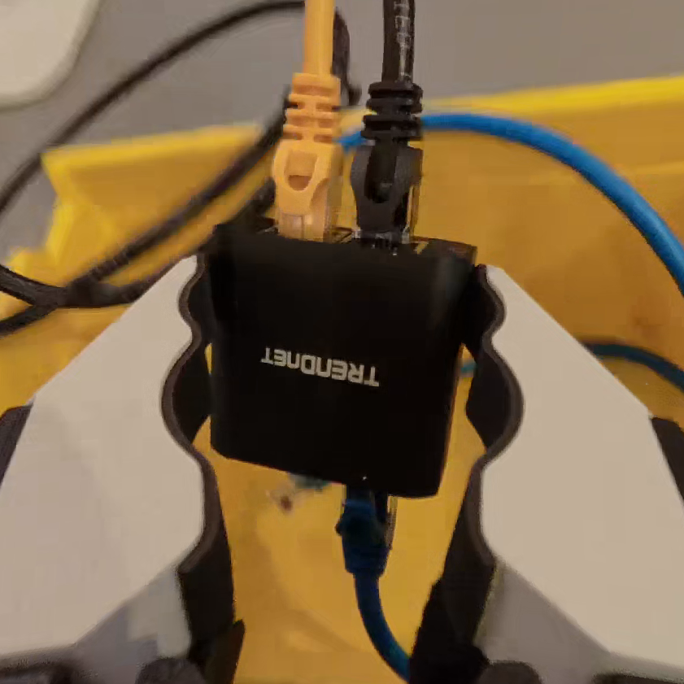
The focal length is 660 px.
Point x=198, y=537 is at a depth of 2.9 in.
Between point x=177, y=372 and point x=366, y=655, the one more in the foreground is point x=177, y=372.
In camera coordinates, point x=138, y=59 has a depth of 14.8 in.
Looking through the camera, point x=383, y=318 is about 4.9 in away.
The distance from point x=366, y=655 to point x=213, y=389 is 4.8 in.
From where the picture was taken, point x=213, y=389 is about 5.5 in away.
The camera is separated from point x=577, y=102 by 6.1 in.
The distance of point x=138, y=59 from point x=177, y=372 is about 13.3 in.
